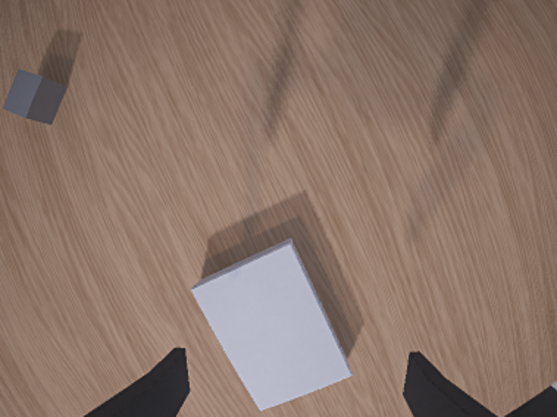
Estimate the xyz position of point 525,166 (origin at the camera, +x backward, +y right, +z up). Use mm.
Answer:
(-184, 164, 34)

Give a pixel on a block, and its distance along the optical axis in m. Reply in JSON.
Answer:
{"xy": [34, 97], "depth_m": 0.168}

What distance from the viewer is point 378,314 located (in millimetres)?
190

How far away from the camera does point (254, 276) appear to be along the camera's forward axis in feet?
0.563

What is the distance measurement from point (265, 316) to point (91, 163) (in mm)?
146

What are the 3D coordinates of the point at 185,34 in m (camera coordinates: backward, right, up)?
(-0.191, -0.058, 0.112)

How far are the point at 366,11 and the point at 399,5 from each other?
0.077 ft

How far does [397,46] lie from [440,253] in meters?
0.131

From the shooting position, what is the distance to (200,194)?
0.193 metres

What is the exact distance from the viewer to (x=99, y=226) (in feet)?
0.643

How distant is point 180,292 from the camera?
7.67 inches

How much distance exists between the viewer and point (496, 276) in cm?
18.7

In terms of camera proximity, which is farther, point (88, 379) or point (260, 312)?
point (88, 379)

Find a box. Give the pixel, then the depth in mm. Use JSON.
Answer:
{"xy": [272, 326], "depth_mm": 172}

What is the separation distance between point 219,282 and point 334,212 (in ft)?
0.245

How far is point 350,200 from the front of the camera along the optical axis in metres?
0.189

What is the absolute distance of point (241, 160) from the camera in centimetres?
19.1
